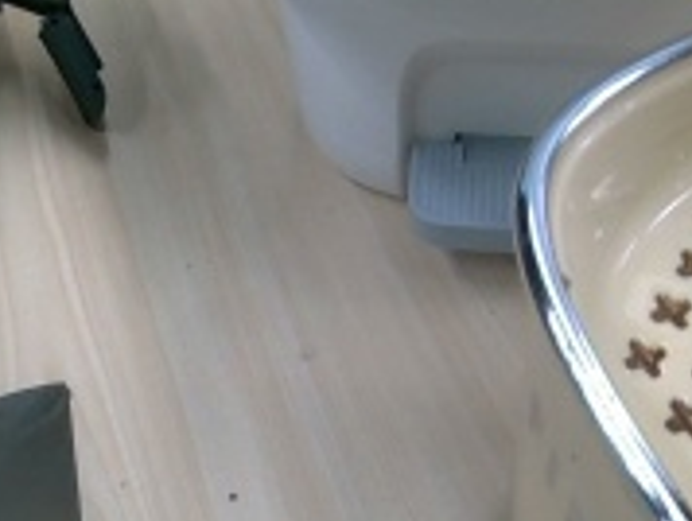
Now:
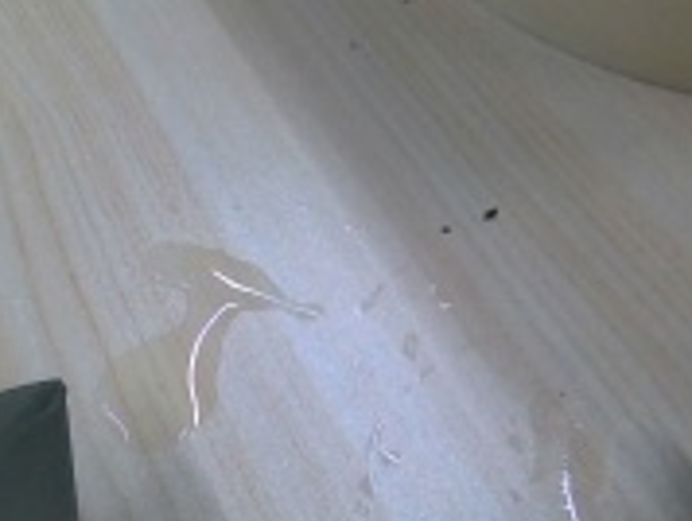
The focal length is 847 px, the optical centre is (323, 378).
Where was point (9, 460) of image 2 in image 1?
on the gripper
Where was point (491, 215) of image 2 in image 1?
out of view
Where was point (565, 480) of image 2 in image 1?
out of view
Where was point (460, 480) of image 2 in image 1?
out of view
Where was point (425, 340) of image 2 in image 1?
out of view
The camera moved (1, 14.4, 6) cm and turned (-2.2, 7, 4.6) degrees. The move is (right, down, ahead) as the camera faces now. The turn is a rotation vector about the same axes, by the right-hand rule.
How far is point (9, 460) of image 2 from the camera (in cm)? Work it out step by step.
In image 1: it moves with the camera, so can't triangulate
Depth by eye ~ 7.2 cm
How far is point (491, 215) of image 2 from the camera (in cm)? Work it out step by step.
In image 1: out of view, so can't triangulate
Depth by eye ~ 12.7 cm
